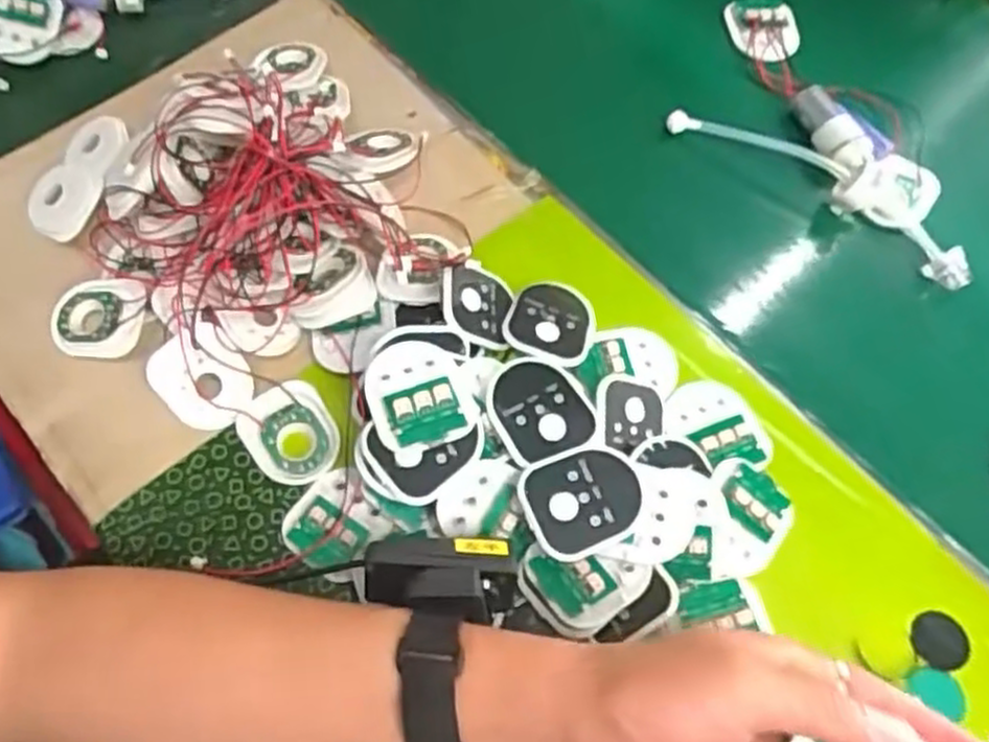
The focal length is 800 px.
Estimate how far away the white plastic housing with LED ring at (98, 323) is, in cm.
45.5
